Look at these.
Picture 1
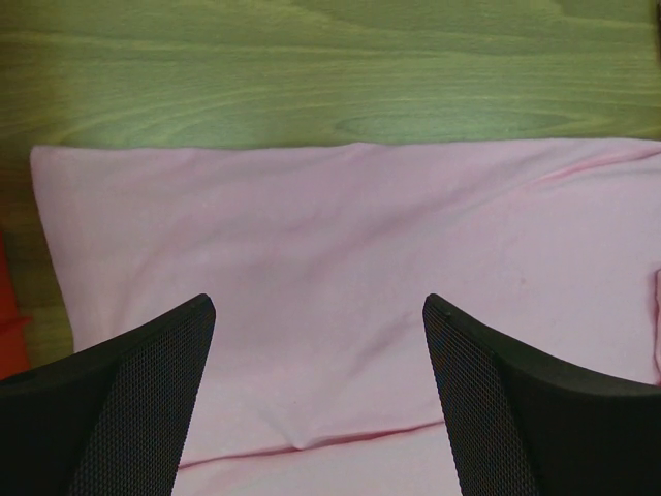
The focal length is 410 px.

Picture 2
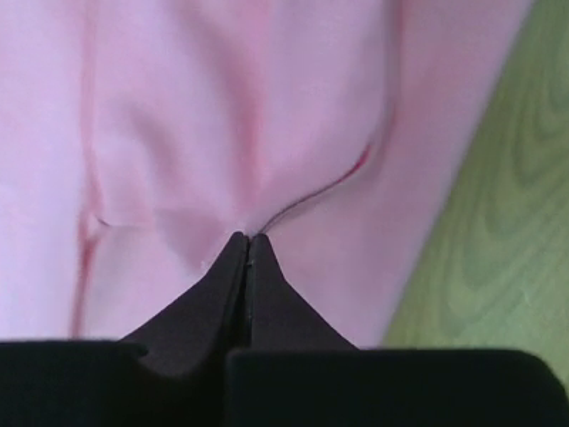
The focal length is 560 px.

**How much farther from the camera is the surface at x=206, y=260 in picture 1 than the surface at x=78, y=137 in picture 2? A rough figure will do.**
4 centimetres

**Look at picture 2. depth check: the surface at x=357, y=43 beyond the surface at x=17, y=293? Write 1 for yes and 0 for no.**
0

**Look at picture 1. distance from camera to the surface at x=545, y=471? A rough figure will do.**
7 centimetres

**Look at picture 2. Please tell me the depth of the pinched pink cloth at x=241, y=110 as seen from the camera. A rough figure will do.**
18 centimetres

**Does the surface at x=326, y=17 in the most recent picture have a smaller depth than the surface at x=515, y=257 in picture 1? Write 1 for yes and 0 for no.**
1

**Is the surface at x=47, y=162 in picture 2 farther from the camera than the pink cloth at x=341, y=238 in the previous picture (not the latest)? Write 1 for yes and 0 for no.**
0

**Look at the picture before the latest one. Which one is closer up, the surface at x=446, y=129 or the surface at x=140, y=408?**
the surface at x=140, y=408

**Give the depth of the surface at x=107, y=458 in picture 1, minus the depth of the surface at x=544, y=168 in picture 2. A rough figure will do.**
-10 centimetres

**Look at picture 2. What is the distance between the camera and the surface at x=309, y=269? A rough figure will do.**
20 centimetres

